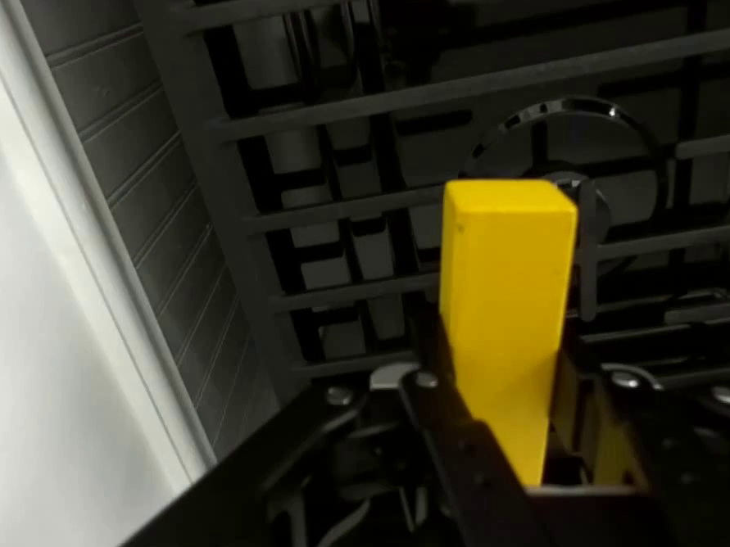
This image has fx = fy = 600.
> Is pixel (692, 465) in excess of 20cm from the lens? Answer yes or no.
No.
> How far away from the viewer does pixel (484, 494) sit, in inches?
About 3.3in.
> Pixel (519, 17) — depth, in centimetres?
About 29.3cm.
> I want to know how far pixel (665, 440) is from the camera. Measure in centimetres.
About 9.7cm.
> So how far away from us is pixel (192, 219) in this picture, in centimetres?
About 51.7cm.
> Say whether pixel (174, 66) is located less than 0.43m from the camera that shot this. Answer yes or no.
Yes.
